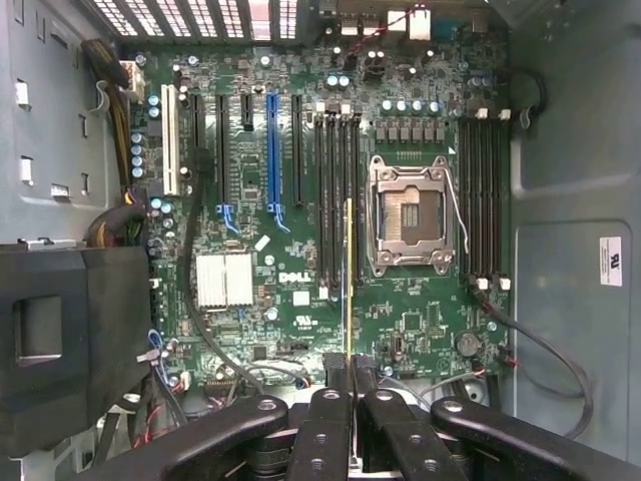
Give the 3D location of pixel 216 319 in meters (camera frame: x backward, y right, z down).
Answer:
(-0.330, -0.086, 0.062)

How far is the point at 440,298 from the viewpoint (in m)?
0.347

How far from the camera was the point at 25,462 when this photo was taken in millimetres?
196

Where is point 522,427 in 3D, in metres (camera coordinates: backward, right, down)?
(-0.091, 0.047, 0.042)

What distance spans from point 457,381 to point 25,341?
1.073 feet

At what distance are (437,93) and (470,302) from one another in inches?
7.27

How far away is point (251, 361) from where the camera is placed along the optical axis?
0.334 m

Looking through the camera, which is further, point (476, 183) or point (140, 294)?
point (476, 183)

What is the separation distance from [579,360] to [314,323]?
19.7cm

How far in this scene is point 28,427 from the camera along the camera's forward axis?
19.0 cm

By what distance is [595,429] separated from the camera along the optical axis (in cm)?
26.0

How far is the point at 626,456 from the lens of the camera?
0.786ft

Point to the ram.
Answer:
[348,271]

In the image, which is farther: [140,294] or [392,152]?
[392,152]

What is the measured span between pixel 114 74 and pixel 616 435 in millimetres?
401

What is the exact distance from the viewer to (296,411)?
4.22 inches

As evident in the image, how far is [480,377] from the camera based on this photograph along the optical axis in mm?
336

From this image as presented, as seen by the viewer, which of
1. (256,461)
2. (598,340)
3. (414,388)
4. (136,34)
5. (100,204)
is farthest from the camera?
(414,388)
